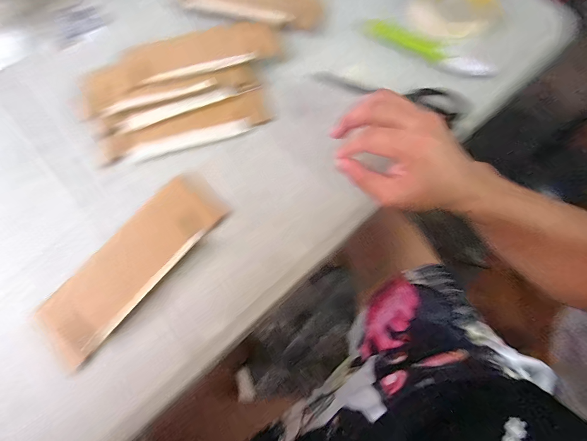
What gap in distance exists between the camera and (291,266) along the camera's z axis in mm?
347

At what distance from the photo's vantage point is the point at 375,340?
0.480 metres

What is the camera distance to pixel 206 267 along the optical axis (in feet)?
1.049

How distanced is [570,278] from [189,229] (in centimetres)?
39.1

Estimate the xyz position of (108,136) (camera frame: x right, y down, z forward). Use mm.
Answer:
(-218, -99, 343)

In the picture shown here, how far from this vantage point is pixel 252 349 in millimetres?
1014

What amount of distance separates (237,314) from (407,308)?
0.284 meters

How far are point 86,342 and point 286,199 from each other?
9.66 inches

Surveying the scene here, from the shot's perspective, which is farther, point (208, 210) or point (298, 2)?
point (298, 2)

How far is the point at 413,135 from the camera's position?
0.786 ft

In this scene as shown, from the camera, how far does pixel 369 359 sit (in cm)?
47.8

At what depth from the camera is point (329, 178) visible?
345 mm

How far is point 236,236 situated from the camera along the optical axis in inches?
13.36

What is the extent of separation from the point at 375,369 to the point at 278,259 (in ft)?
0.836

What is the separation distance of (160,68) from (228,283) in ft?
0.925

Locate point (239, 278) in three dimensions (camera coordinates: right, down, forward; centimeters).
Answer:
(-6.0, 6.6, 33.0)

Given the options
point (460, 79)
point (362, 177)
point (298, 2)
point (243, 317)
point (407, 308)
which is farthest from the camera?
point (407, 308)

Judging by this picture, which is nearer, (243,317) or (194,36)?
(243,317)

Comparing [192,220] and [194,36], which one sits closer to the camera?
[192,220]

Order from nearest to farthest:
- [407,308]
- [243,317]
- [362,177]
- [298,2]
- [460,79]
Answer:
[362,177]
[243,317]
[460,79]
[298,2]
[407,308]

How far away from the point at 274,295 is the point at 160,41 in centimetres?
35.7

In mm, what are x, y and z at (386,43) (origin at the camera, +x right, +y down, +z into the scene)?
(121, -231, 374)

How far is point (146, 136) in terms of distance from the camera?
1.133ft
